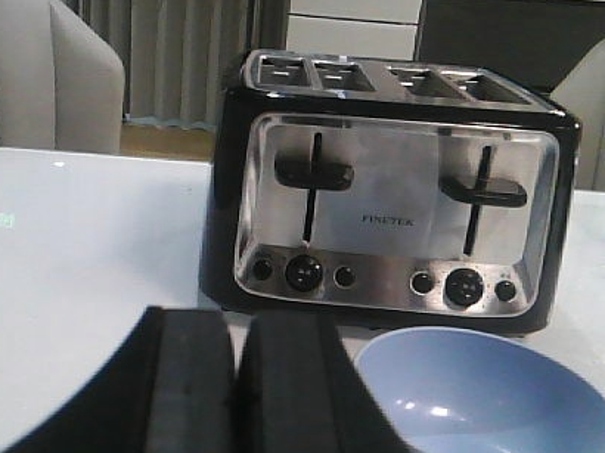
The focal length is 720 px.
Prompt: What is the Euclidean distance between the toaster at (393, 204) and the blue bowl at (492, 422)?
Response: 15.5 centimeters

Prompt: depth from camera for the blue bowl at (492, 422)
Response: 43.8 centimeters

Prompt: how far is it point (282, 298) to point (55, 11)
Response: 127.1 centimeters

